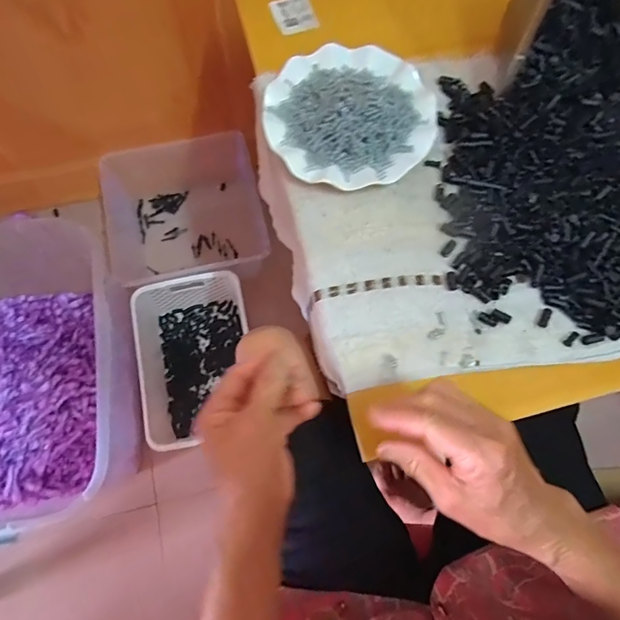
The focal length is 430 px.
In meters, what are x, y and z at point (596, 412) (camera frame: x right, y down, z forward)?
(0.616, 0.220, 0.927)

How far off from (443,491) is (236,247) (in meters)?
0.77

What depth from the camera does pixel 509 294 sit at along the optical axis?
0.43m

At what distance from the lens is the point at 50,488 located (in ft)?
2.51

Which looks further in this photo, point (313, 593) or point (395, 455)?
point (313, 593)

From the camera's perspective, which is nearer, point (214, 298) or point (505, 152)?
point (505, 152)

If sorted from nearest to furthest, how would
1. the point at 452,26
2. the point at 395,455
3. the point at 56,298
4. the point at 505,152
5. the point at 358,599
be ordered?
the point at 395,455 < the point at 358,599 < the point at 505,152 < the point at 452,26 < the point at 56,298

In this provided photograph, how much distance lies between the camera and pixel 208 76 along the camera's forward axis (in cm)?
78.1

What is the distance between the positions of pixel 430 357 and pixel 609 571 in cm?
19.6

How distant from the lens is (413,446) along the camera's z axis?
312mm

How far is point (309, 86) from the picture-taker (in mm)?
474

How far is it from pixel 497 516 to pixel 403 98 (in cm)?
41.2

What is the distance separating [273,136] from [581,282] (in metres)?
0.34

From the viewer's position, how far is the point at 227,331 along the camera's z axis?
0.91m

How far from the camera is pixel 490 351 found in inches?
16.18

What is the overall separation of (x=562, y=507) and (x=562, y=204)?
30.2 cm

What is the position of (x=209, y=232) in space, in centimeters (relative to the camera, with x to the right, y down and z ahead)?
(-22.7, -17.5, 97.2)

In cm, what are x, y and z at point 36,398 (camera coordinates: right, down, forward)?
(-47.7, 15.4, 75.1)

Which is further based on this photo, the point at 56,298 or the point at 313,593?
the point at 56,298

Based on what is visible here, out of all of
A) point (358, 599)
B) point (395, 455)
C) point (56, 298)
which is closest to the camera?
point (395, 455)

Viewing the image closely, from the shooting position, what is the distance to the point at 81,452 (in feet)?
2.54

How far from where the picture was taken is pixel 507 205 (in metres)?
0.45

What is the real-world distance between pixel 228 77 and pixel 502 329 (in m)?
0.67
